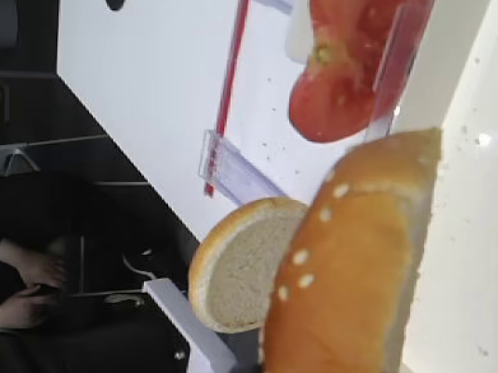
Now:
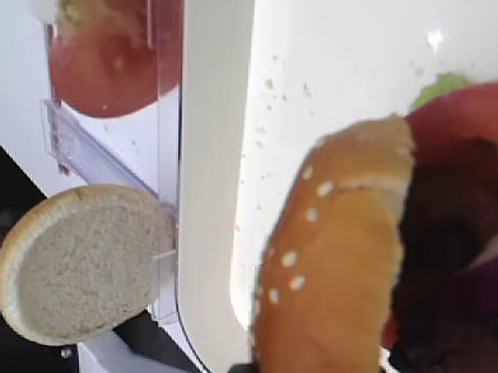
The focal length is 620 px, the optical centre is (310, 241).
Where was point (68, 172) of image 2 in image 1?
[213, 194]
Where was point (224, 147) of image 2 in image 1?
hidden
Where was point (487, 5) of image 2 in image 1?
out of view
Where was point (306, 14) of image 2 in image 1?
out of view
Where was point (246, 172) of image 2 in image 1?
hidden
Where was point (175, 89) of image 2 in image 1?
[384, 125]
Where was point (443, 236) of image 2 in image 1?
out of view
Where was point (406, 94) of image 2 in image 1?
out of view
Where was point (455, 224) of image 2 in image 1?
out of view
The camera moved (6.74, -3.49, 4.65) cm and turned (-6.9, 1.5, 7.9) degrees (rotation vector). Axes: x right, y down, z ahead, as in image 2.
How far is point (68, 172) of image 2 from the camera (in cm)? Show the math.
In image 1: (213, 194)
Lens distortion: small
Without the rotation = (213, 194) rotated by (6.9, -1.5, -7.9) degrees = (184, 133)
Disparity in x = 184 − 68 = 116 px
Pixels from centre = 184 − 310 = -126 px
Depth = (focal length × move right − pixels from centre × move ahead) ÷ disparity = (620 × 6.74 − (-126) × 4.65) ÷ 116 = (4178.8 − (-585.9)) ÷ 116 = 4764.7 ÷ 116 = 41.1 cm
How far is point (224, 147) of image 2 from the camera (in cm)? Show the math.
In image 1: hidden, so can't triangulate
Depth ≈ 25.1 cm
